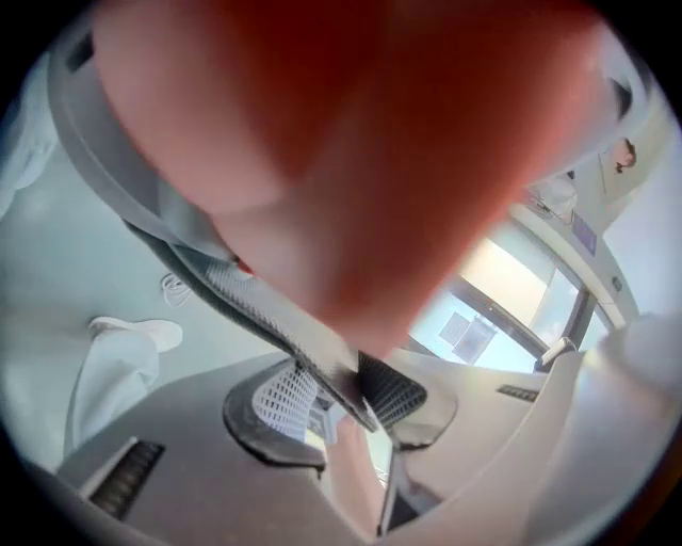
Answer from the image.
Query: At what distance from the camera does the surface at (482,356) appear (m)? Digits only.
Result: 1.302
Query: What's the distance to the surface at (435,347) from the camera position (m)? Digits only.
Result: 1.493
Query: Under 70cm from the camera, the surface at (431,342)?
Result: no
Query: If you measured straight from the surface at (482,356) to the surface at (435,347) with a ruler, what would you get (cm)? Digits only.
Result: 57.2
